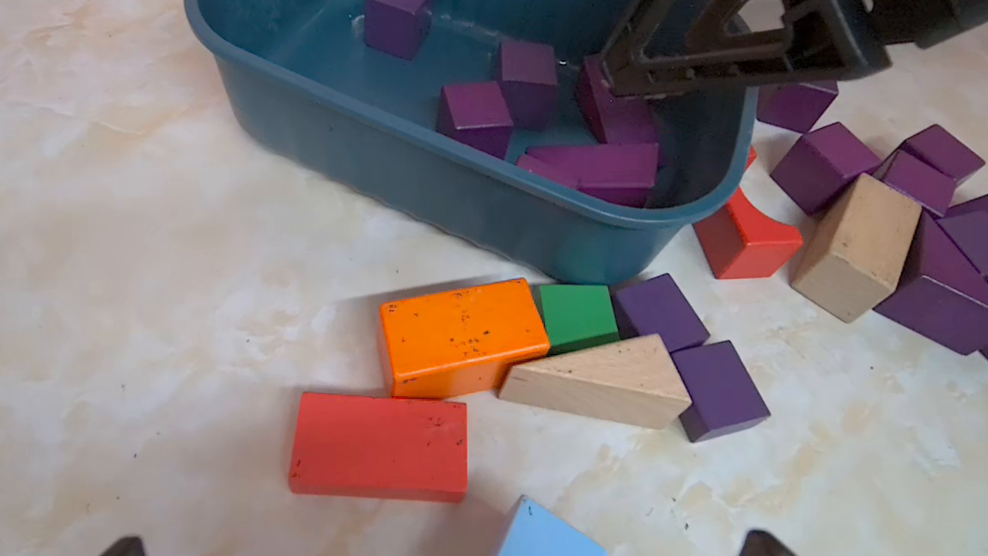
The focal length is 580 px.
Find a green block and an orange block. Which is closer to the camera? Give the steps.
Green block: at (575, 306), depth ≈ 23.7 cm
Orange block: at (454, 335), depth ≈ 20.8 cm
Compare the depths: 20.8 < 23.7
Answer: orange block
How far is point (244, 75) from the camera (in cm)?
23.7
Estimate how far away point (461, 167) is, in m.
0.217
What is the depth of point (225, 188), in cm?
27.0
